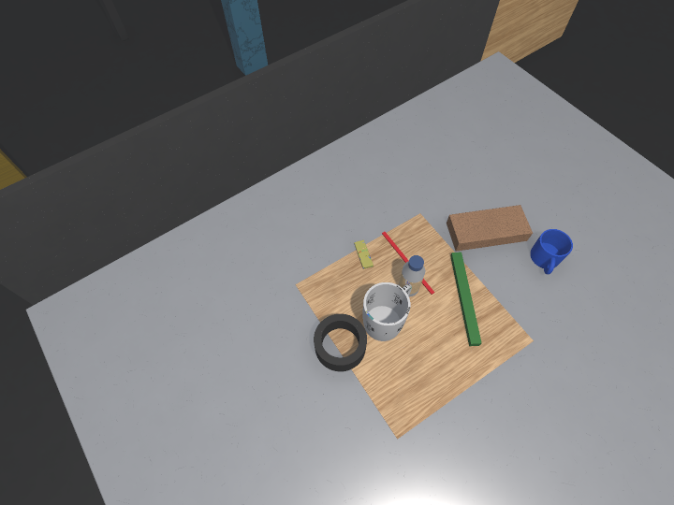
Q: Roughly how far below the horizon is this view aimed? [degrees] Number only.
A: 61
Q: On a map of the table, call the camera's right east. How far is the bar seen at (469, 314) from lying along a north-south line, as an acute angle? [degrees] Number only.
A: 3
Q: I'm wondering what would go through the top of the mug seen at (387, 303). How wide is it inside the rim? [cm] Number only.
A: 8.1
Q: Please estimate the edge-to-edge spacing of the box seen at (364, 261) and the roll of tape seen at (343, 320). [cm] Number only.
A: 13.3
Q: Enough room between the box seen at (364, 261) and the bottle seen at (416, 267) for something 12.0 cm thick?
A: nope
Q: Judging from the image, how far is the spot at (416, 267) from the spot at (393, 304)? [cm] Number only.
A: 10.5
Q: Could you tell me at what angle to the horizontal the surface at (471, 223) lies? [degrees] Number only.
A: 0
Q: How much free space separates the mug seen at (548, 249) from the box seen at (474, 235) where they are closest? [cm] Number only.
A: 1.7
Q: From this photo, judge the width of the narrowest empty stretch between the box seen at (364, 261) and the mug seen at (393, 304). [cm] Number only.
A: 9.3
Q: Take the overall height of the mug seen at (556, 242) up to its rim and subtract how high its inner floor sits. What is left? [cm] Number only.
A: 5.4
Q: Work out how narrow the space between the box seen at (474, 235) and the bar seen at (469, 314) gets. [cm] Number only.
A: 1.2
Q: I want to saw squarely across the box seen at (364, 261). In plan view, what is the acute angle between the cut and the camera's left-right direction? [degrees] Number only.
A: 15
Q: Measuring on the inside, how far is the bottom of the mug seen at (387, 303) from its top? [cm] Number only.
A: 10.1
